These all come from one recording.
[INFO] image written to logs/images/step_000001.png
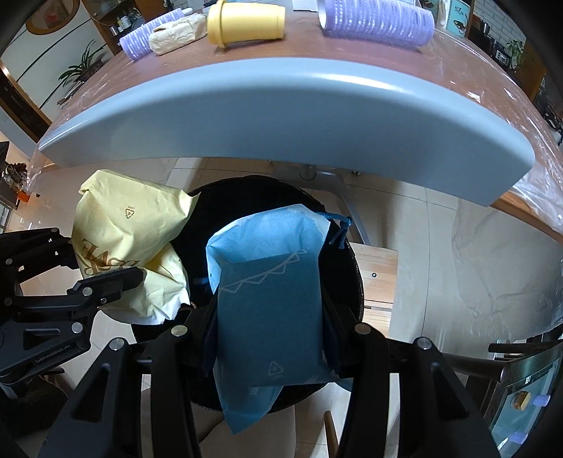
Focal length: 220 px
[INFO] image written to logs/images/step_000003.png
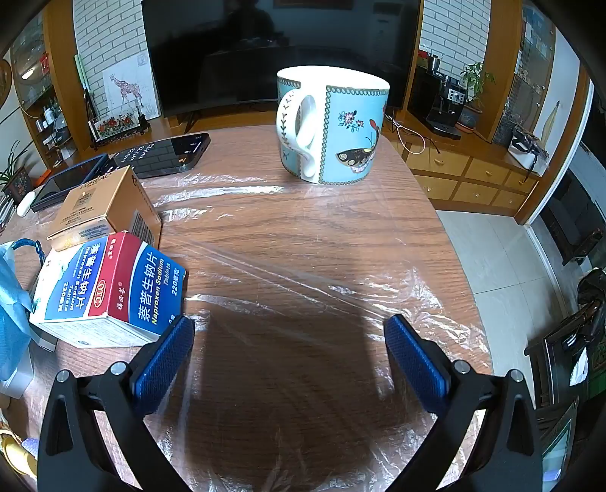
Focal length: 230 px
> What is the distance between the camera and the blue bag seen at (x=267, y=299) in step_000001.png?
approx. 8.9 cm
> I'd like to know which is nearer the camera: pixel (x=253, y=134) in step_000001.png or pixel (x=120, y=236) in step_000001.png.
pixel (x=253, y=134) in step_000001.png
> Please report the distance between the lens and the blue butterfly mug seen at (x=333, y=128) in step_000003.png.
approx. 13.6 cm
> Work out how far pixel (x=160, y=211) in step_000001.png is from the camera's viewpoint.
approx. 13.0 cm
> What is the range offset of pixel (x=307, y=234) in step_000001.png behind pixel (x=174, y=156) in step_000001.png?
approx. 3.8 cm
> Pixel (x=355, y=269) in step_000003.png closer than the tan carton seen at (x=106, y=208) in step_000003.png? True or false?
false
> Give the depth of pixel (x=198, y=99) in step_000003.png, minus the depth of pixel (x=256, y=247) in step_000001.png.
74.3 cm
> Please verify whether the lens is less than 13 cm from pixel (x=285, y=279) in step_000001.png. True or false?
true
